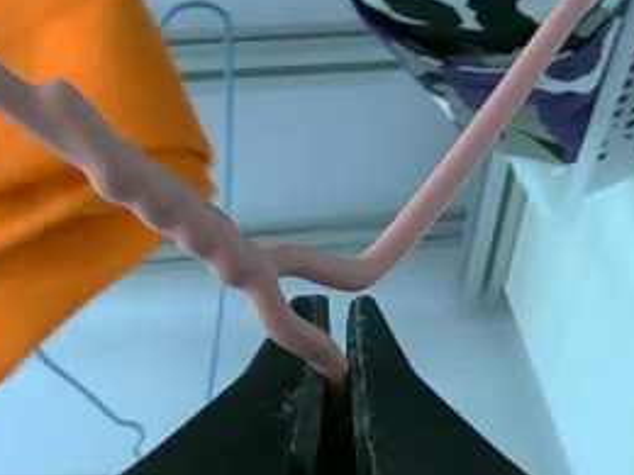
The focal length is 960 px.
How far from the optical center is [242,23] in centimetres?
81.8

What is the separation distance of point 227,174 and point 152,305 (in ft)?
0.519

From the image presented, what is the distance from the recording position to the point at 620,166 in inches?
21.35

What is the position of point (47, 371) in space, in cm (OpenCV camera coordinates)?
(-25.9, 12.9, 92.4)

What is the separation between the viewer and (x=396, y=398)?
0.338 ft

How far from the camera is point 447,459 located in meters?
0.086

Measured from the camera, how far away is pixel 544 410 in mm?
909

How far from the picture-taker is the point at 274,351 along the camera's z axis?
4.78 inches

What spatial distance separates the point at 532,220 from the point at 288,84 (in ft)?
0.912

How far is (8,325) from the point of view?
22.3 cm

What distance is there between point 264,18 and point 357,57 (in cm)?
11.1

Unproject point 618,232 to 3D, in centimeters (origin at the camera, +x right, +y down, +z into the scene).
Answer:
(22.6, -0.4, 71.3)

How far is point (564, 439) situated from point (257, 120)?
1.333ft

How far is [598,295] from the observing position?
0.753 m

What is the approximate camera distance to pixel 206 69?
741mm

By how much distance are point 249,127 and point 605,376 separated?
397 millimetres

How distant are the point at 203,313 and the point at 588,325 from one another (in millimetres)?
393

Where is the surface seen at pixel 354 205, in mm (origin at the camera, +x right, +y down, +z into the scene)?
(41, -34, 1018)
